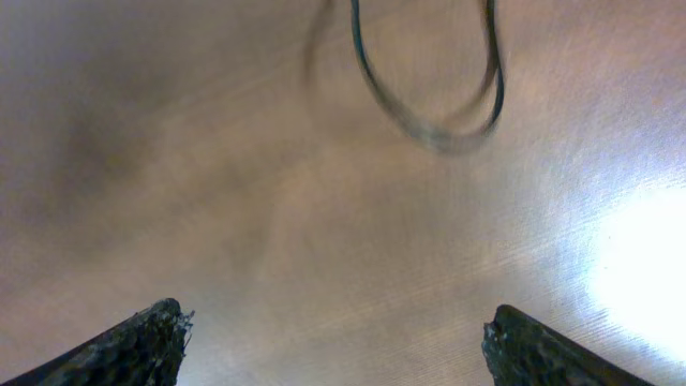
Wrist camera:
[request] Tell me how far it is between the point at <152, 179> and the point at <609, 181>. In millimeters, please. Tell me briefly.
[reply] 315 millimetres or so.
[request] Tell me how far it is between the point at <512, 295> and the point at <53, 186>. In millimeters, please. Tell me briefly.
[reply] 359 millimetres or so.
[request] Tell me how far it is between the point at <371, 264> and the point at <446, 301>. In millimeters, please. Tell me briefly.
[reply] 54 millimetres or so.
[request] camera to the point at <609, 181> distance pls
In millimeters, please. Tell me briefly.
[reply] Looks like 212 millimetres.
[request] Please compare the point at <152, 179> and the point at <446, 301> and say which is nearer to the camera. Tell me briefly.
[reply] The point at <446, 301>.
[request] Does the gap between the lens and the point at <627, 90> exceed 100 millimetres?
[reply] Yes.
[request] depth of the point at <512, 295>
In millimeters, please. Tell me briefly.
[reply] Roughly 219 millimetres.
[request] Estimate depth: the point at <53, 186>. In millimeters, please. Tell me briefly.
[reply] Around 284 millimetres.
